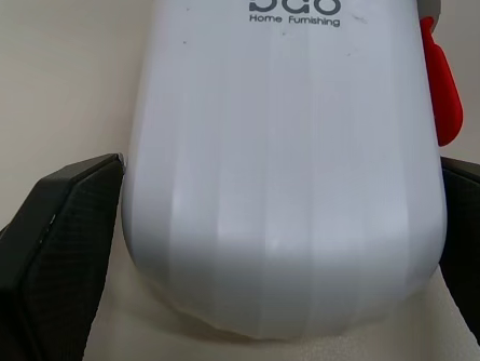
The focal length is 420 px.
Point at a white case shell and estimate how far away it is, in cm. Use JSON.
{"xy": [285, 212], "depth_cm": 7.0}
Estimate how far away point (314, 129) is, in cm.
7.7
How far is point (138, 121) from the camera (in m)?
0.084
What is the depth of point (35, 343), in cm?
6.0
